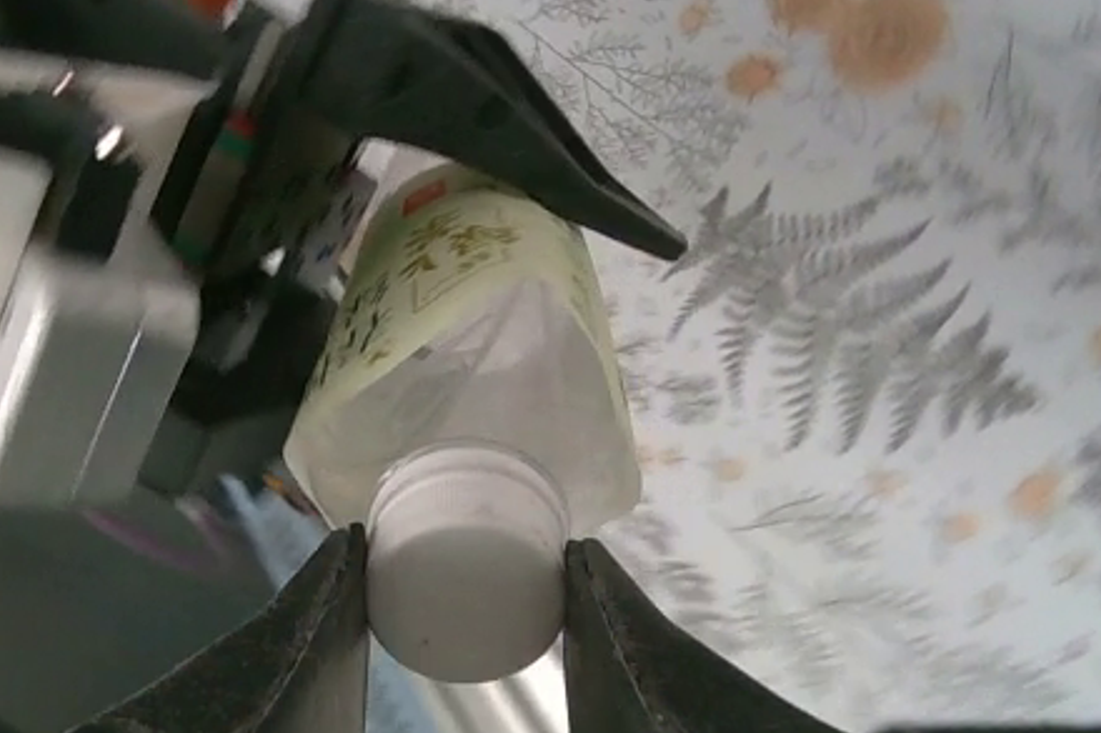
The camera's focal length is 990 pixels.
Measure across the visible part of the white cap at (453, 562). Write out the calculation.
Physical size ≈ 2.8 cm
Opposite edges: (369, 562), (564, 562)
Apparent size = 564 - 369 = 195 px
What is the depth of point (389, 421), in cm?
17.6
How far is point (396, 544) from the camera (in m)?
0.139
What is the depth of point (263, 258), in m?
0.211
